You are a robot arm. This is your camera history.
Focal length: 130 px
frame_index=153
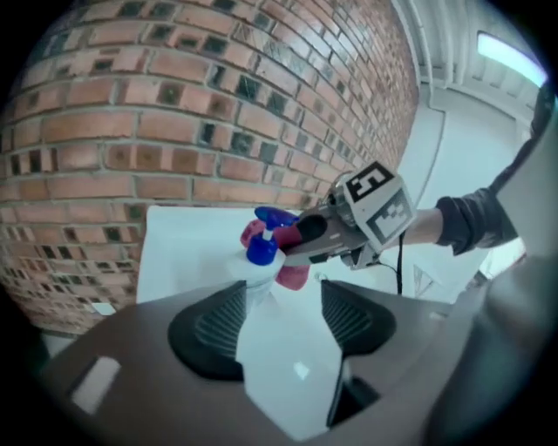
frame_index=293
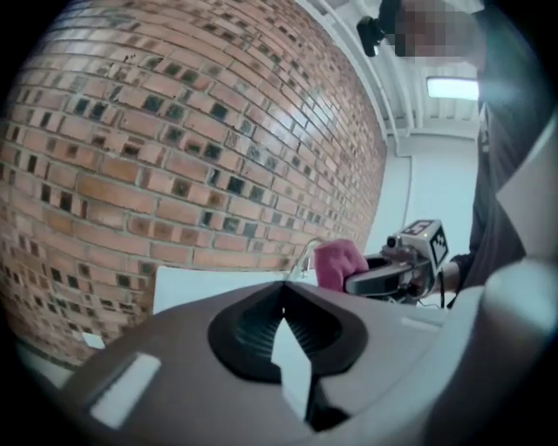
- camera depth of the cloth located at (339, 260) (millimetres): 162
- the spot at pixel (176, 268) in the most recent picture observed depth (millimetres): 322
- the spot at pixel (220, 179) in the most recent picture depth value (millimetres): 354
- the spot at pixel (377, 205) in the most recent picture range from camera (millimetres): 1446
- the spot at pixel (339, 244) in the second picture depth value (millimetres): 171
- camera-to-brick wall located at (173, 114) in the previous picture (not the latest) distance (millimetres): 164
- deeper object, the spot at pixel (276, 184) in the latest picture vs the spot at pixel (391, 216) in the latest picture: spot at pixel (391, 216) in the latest picture
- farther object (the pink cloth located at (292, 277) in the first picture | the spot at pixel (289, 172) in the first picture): spot at pixel (289, 172) in the first picture
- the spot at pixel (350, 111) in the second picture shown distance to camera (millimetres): 689
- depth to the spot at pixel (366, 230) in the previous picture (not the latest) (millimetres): 119
